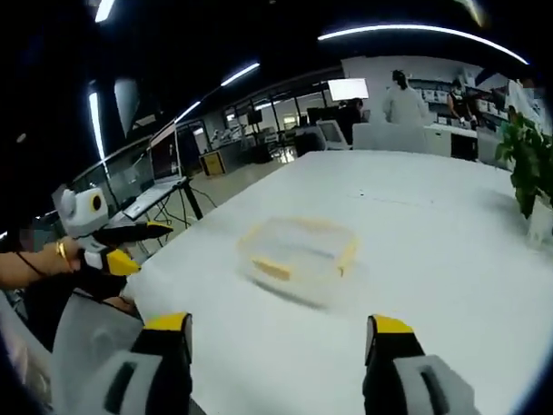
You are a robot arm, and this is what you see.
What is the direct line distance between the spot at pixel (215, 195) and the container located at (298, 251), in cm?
330.9 cm
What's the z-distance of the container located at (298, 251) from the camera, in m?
0.374 m
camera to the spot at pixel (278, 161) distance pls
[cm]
456.8 cm
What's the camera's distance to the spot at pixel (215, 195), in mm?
3450 mm
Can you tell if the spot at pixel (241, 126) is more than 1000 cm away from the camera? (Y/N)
N
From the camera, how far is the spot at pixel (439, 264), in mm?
228 mm
